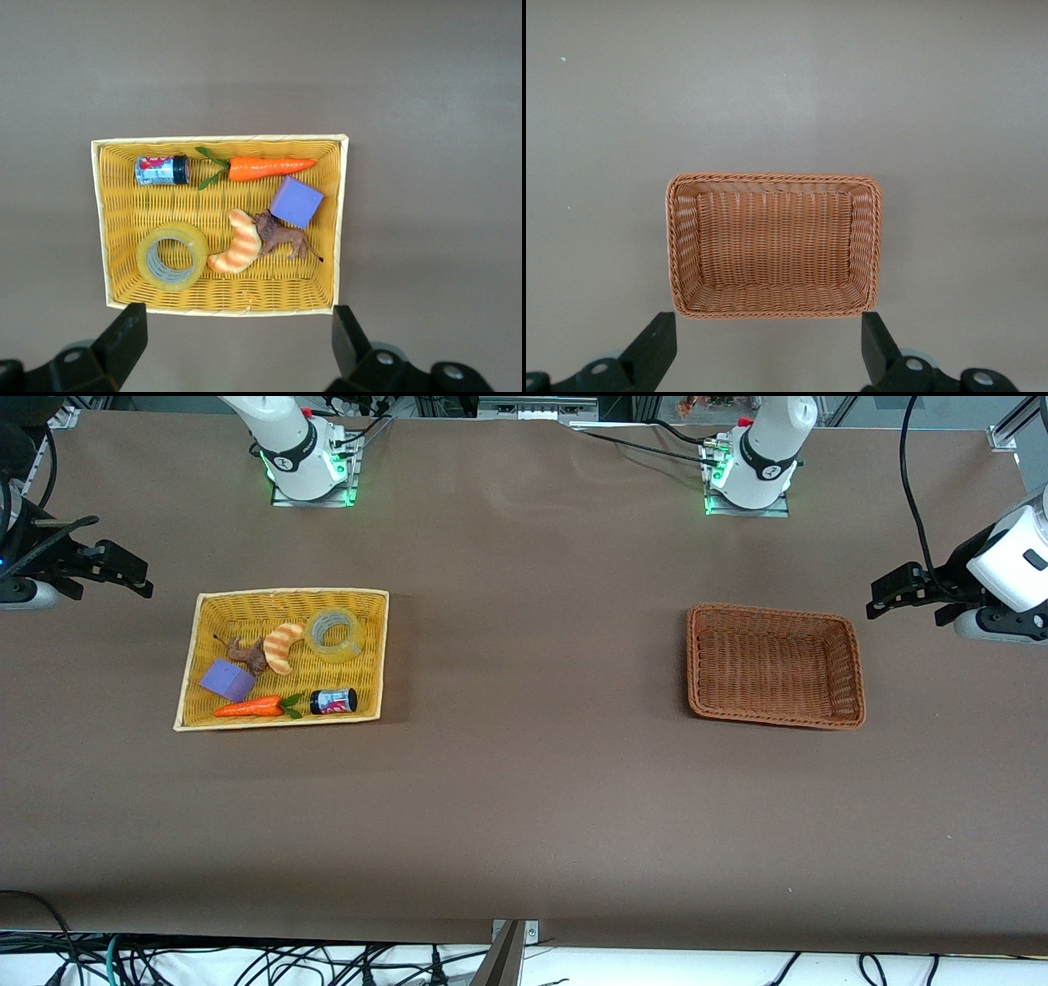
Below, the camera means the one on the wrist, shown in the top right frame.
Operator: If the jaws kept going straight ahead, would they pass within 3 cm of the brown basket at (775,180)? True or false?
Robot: False
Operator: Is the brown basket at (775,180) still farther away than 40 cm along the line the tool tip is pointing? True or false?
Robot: False
